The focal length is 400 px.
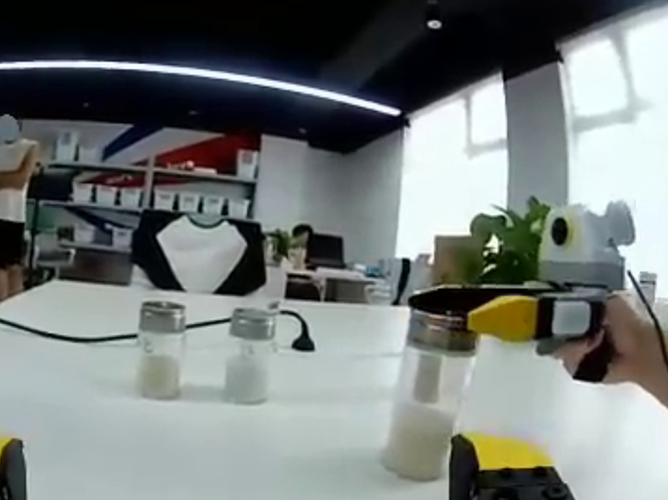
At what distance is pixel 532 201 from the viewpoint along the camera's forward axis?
3.235ft

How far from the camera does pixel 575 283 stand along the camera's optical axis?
0.270 metres

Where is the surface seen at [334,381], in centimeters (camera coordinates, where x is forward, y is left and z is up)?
(47.2, -0.4, -16.1)

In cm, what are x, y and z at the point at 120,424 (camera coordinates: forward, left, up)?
(25.8, 16.4, -14.0)

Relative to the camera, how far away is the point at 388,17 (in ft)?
8.551

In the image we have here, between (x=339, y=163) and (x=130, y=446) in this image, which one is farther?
(x=339, y=163)

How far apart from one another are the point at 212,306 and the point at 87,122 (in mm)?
4788

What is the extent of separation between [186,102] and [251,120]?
0.912m

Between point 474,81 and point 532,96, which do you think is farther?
point 474,81

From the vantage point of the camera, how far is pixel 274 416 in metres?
0.337

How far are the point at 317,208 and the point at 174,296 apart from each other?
4292 mm

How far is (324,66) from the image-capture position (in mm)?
3459

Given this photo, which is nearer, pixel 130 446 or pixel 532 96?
pixel 130 446

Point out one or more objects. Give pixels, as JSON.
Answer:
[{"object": "black cable", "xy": [79, 339]}]

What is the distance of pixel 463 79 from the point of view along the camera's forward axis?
3337mm

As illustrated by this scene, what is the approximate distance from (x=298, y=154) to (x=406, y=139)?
155.0 cm

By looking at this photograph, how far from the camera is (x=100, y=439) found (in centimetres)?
22.5

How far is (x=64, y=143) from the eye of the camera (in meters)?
4.111
